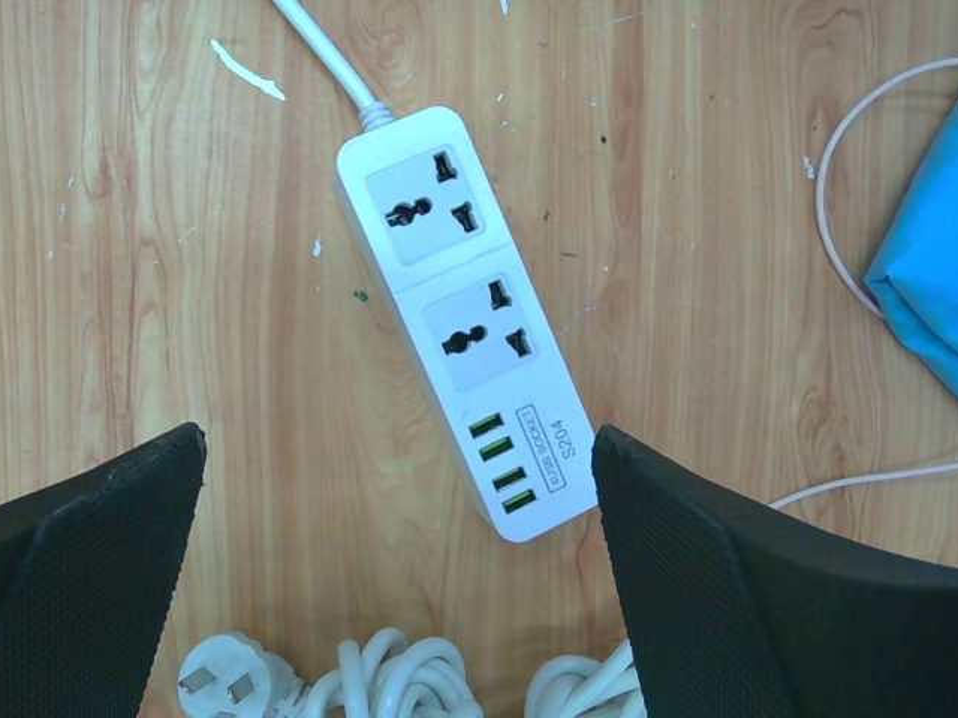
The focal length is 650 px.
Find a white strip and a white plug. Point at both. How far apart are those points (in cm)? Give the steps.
White strip: at (240, 71), depth ≈ 24.5 cm
White plug: at (412, 183), depth ≈ 22.7 cm
Offset in the image plane ≈ 8.2 cm
Depth offset = 24.5 - 22.7 = 1.8 cm
Distance = √(offset in the image plane² + depth offset²) = √(8.2² + 1.8²) = 8.4 cm
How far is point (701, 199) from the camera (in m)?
0.277
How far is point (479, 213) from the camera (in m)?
0.231
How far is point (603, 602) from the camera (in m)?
0.278
